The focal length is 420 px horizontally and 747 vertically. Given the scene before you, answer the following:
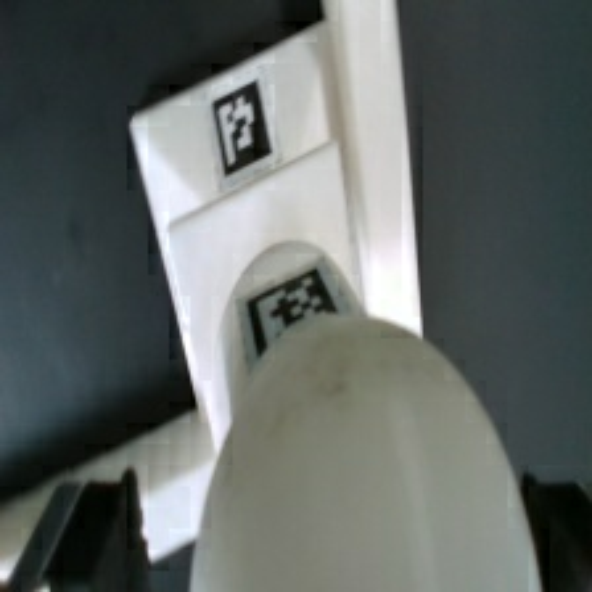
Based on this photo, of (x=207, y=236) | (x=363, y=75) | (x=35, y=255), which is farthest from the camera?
(x=35, y=255)

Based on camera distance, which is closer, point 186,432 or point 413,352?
point 413,352

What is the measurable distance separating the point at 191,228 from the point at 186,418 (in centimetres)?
9.4

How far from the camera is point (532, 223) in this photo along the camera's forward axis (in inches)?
8.84

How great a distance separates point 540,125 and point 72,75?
21.9 centimetres

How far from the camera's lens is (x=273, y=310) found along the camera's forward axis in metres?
0.11

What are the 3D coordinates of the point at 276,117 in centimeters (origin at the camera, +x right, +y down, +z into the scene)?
(-1.0, -4.0, 16.9)

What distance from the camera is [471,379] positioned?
23.9 centimetres

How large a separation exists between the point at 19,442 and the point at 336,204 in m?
0.17

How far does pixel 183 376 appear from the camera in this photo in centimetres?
20.6

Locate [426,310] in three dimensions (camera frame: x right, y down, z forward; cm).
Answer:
(6.8, 0.6, 22.3)

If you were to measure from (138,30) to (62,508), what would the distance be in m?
0.13

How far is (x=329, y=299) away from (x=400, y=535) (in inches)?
1.99

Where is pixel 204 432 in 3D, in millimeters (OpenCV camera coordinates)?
(-45, 37, 197)

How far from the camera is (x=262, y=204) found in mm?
131

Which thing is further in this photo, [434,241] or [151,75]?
[434,241]

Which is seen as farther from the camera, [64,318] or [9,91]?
[64,318]

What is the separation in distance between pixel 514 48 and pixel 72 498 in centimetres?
21.1

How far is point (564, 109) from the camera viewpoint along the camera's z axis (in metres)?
0.21

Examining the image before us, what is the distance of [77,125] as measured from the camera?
174 millimetres

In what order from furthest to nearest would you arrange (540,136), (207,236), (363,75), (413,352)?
(540,136) → (363,75) → (207,236) → (413,352)

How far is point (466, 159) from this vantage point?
0.688 feet

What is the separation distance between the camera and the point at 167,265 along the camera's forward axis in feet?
0.60
